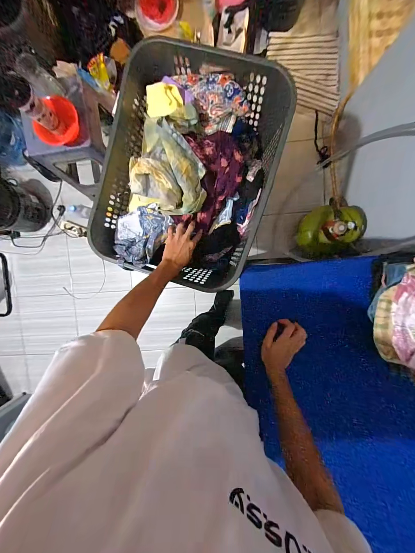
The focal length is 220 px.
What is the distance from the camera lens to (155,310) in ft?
4.066

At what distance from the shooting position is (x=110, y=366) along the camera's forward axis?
270 mm

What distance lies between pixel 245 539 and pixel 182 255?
1.610ft

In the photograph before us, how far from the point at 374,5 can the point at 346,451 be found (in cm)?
211.1

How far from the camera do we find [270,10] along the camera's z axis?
1134 mm

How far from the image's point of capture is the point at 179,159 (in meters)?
0.550

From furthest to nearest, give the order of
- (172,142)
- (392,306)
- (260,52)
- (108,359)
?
(260,52) > (172,142) > (392,306) > (108,359)

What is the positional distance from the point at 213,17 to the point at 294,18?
46.8 cm

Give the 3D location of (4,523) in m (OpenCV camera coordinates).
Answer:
(-0.117, 0.142, 0.125)

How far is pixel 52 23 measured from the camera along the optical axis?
3.295ft

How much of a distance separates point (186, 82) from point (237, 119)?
168 mm

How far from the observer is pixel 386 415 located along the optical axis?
2.517 feet

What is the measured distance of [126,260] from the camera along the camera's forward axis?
0.579m

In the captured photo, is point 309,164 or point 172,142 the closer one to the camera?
point 172,142

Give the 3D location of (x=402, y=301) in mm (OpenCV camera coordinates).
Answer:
(351, 45, 390)

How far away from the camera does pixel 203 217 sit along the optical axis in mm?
635

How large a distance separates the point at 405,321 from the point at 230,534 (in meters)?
0.432

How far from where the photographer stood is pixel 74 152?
2.886 feet

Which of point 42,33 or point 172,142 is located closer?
point 172,142

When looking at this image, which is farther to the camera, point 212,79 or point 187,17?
point 187,17

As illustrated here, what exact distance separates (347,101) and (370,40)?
39.1cm

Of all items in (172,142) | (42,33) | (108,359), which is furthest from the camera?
(42,33)

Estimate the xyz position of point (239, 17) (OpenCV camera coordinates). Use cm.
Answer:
(15.4, -123.9, 103.8)
